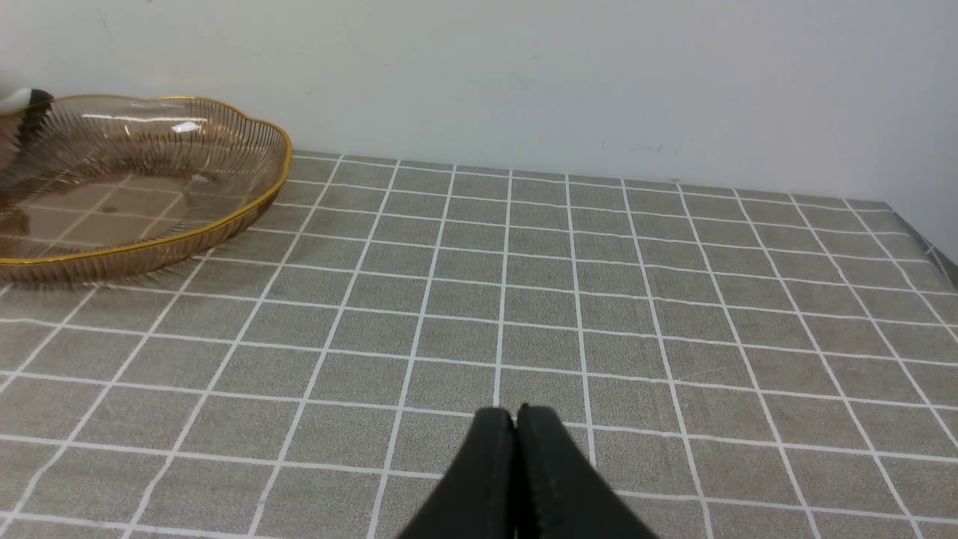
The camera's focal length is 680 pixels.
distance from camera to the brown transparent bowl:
48cm
